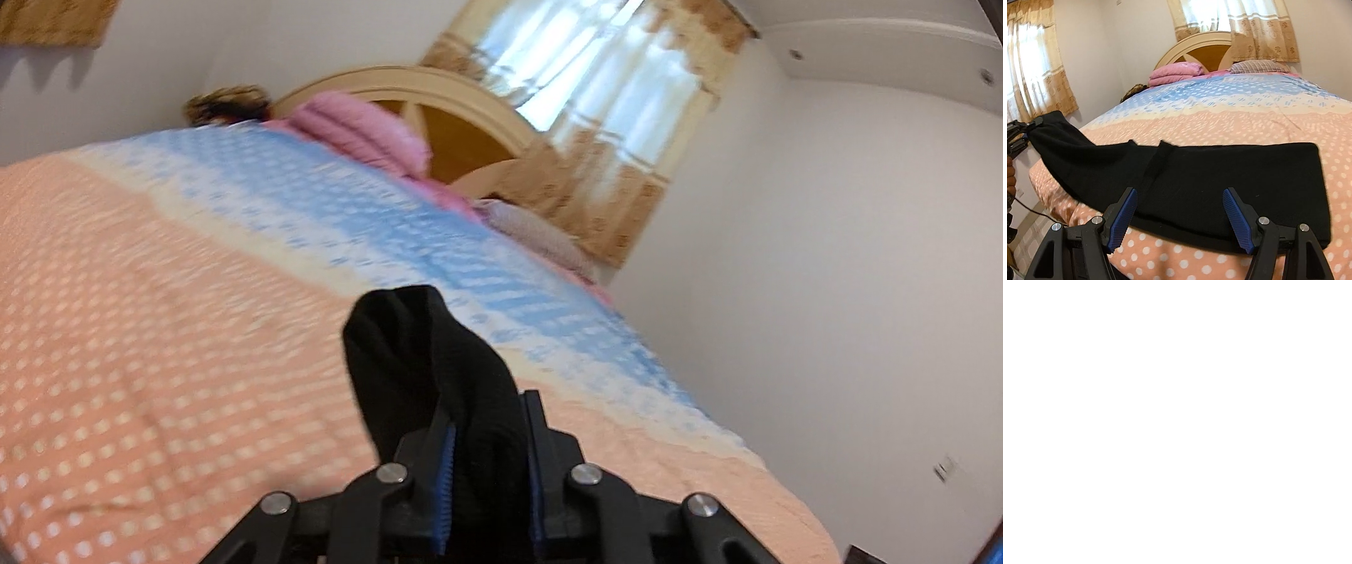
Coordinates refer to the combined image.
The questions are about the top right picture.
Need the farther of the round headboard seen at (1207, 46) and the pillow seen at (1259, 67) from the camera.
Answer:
round headboard
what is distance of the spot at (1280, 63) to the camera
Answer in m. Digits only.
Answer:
1.283
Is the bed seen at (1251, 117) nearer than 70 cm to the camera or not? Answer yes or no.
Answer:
Yes.
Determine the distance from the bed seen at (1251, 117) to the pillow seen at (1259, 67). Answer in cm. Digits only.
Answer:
127.5
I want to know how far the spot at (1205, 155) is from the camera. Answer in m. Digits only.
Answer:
0.210
